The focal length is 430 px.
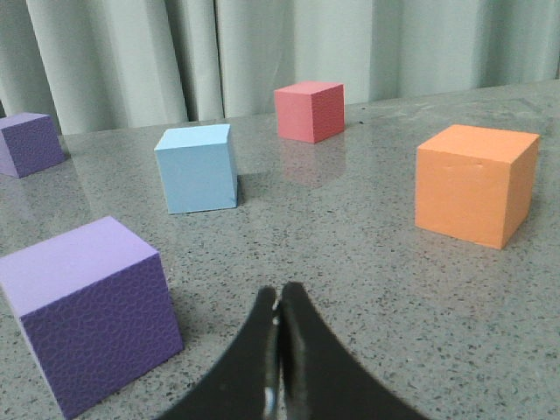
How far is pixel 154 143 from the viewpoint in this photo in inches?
22.99

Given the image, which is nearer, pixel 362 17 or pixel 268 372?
pixel 268 372

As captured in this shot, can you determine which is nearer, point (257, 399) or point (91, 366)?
point (257, 399)

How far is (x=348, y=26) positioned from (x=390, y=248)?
460mm

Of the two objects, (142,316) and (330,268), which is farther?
(330,268)

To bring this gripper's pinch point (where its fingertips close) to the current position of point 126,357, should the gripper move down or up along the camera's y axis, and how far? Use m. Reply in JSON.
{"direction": "down", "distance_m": 0.043}

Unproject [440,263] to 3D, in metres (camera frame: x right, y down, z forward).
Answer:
(0.103, 0.040, 0.274)

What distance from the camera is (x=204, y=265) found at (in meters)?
0.300

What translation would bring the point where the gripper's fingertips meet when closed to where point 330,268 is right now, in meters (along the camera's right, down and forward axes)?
(0.032, 0.013, 0.165)

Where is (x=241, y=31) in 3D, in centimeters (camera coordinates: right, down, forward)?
(-5.2, -24.6, 63.4)

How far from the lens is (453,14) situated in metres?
0.654

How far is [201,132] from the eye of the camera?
389mm

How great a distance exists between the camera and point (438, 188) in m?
0.294

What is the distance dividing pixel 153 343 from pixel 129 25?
1.781 ft

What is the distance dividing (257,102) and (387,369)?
1.786ft

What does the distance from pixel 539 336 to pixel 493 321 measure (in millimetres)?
21

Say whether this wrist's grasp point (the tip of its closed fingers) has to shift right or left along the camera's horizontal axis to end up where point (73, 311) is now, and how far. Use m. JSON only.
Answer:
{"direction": "left", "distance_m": 0.089}

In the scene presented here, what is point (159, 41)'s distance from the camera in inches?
24.78

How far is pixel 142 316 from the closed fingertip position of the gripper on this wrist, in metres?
0.114

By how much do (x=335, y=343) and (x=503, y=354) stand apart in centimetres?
16.1

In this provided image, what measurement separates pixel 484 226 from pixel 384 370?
13.1 centimetres

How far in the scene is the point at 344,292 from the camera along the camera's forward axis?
0.258 meters

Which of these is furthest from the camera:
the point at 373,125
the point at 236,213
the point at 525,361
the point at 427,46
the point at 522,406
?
the point at 427,46

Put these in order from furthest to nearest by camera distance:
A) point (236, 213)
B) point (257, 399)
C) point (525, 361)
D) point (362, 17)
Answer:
point (362, 17), point (236, 213), point (525, 361), point (257, 399)

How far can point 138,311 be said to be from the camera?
204 mm

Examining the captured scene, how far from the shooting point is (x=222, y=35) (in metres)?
0.637

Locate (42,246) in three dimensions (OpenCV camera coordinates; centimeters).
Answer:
(-11.9, 2.3, 22.1)
